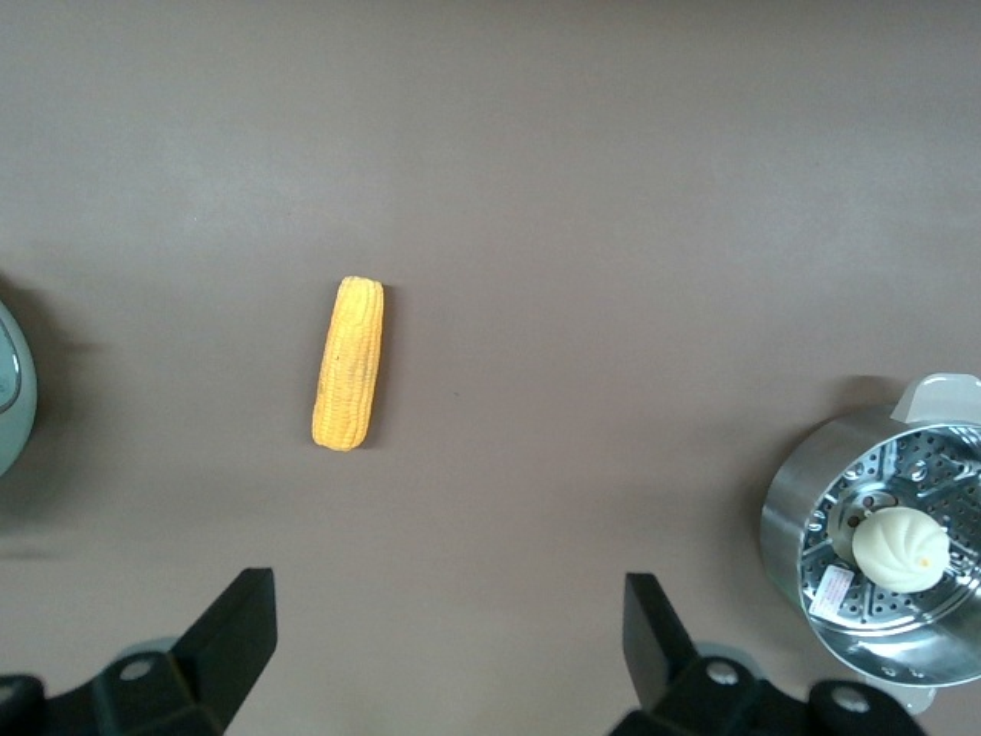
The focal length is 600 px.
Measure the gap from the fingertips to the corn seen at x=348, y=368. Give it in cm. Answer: 36.9 cm
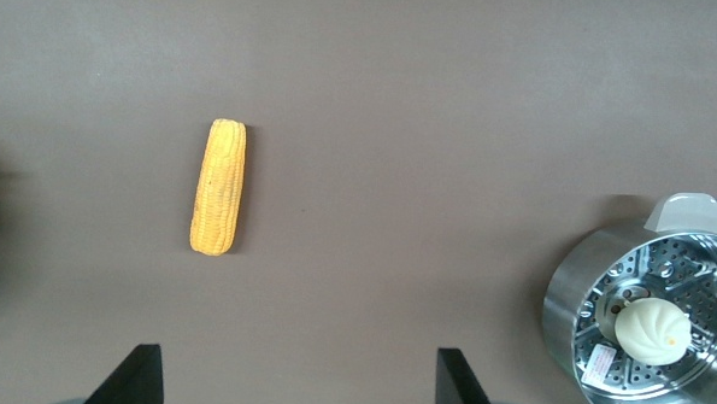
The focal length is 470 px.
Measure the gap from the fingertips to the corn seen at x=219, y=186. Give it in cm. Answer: 37.0 cm
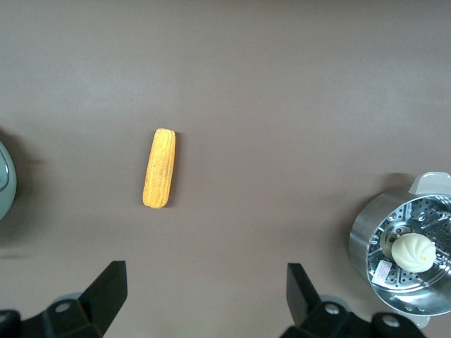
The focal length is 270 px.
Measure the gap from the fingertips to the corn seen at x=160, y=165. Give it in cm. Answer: 37.0 cm
